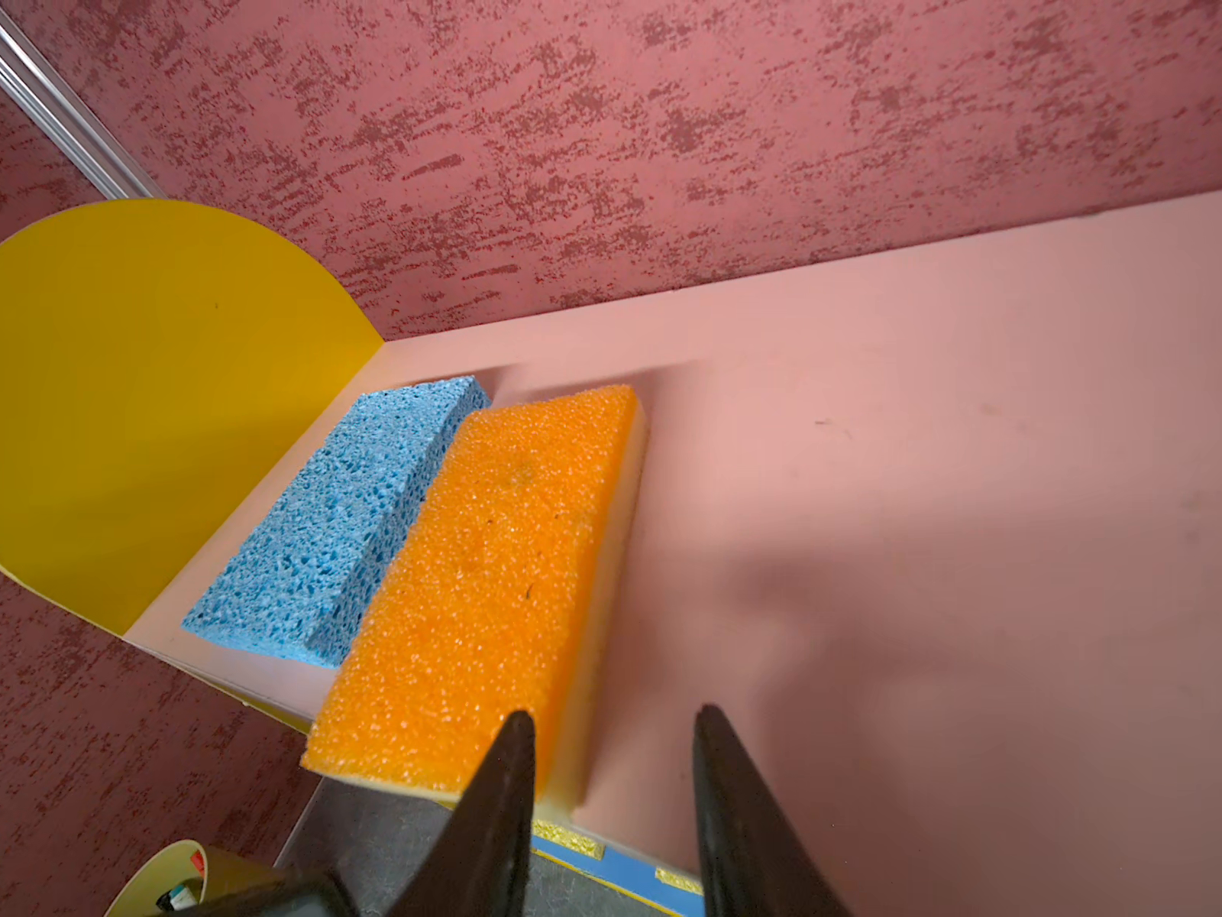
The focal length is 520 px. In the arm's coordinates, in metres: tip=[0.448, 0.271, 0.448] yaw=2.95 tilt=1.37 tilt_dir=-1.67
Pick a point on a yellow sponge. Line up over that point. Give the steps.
Yellow sponge: pixel (480, 641)
Spot straight below the gripper: (646, 788)
Offset right in the picture ≈ -0.034 m
Offset up in the picture ≈ 0.028 m
Picture right, in the arm's axes = (cos(yaw), sin(yaw)) = (cos(2.95), sin(2.95)) = (-0.982, 0.190)
Picture up, in the arm's axes = (-sin(yaw), cos(yaw)) = (-0.190, -0.982)
Move = offset right · picture right + offset up · picture up = -0.034 · (-0.982, 0.190) + 0.028 · (-0.190, -0.982) = (0.028, -0.034) m
Goal = tip + move = (0.448, 0.271) + (0.028, -0.034) = (0.476, 0.237) m
Length of the move = √(0.028² + (-0.034)²) = 0.044 m
Lined up to begin with (within 0.02 m)? 0.044 ≥ 0.02, so no
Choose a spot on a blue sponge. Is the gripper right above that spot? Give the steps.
Blue sponge: pixel (291, 594)
Spot straight below the gripper: (646, 788)
Offset right in the picture ≈ -0.118 m
Offset up in the picture ≈ 0.066 m
Picture right, in the arm's axes = (cos(yaw), sin(yaw)) = (cos(2.95), sin(2.95)) = (-0.982, 0.190)
Picture up, in the arm's axes = (-sin(yaw), cos(yaw)) = (-0.190, -0.982)
Move = offset right · picture right + offset up · picture up = -0.118 · (-0.982, 0.190) + 0.066 · (-0.190, -0.982) = (0.103, -0.087) m
Goal = tip + move = (0.448, 0.271) + (0.103, -0.087) = (0.551, 0.184) m
Length of the move = √(0.103² + (-0.087)²) = 0.135 m
Lined up (within 0.02 m)? 0.135 ≥ 0.02, so no
